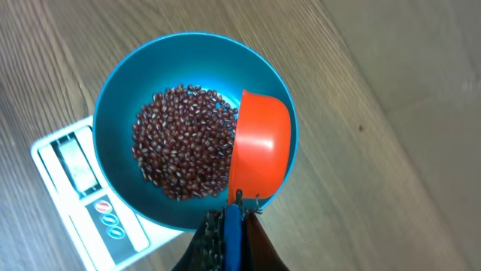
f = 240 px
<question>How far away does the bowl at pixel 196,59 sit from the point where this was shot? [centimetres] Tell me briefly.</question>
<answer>The depth of the bowl at pixel 196,59 is 24cm.</answer>
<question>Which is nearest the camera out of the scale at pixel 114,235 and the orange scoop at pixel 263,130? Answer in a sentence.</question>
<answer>For the scale at pixel 114,235 versus the orange scoop at pixel 263,130, closer to the camera is the orange scoop.</answer>
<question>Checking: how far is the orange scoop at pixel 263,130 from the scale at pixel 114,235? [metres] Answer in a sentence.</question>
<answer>The straight-line distance between the orange scoop at pixel 263,130 and the scale at pixel 114,235 is 0.21m.</answer>
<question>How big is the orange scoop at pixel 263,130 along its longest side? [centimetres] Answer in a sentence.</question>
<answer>The object referred to as the orange scoop at pixel 263,130 is roughly 6cm long.</answer>
